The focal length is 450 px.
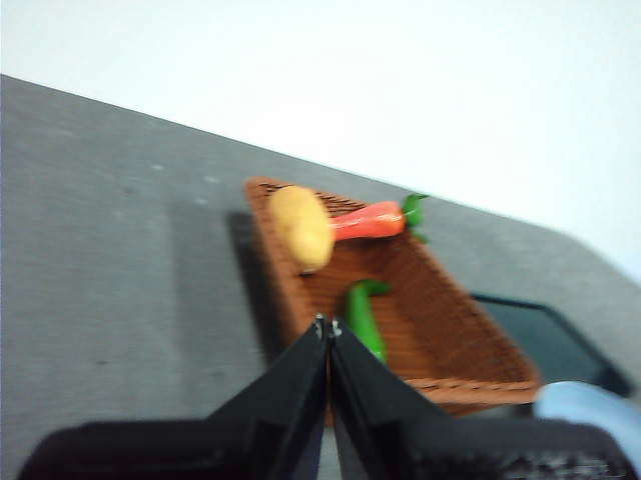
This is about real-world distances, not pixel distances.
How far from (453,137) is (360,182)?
8.37 inches

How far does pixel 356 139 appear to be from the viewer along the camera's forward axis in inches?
32.49

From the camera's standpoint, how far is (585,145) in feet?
3.255

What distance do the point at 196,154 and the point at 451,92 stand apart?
476mm

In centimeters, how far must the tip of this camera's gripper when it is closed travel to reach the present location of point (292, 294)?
18.9

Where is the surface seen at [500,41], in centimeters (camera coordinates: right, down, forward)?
(30.1, -35.0, 80.2)

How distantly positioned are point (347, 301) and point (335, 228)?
11.2 centimetres

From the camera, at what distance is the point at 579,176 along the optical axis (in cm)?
104.4

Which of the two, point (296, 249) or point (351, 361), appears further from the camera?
point (296, 249)

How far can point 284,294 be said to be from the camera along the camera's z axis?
31.6 centimetres

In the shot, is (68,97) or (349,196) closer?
(68,97)

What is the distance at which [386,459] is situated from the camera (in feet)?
0.210

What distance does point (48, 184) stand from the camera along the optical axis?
42.0 cm

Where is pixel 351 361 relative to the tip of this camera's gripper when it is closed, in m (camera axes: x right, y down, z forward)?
(0.004, -0.003, -0.023)

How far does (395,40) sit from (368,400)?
758mm

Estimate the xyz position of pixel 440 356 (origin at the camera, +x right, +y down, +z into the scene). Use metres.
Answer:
(0.099, 0.103, 0.403)

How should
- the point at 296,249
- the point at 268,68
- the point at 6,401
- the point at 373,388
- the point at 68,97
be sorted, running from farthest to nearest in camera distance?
1. the point at 268,68
2. the point at 68,97
3. the point at 296,249
4. the point at 6,401
5. the point at 373,388

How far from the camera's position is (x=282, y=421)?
0.251ft

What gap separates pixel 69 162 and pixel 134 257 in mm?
167

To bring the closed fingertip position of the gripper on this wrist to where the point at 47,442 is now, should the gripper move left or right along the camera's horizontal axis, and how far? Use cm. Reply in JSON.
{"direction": "left", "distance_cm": 3.5}

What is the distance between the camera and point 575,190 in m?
1.067

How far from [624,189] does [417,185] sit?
56.5 cm

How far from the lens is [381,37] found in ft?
2.409

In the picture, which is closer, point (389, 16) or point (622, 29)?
point (389, 16)

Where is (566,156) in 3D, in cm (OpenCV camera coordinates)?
(51.9, -18.4, 99.7)

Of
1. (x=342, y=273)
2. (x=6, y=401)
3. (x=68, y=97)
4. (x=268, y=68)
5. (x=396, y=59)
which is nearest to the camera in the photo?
(x=6, y=401)

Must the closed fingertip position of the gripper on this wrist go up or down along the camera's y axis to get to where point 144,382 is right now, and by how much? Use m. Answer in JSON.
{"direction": "down", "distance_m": 0.057}
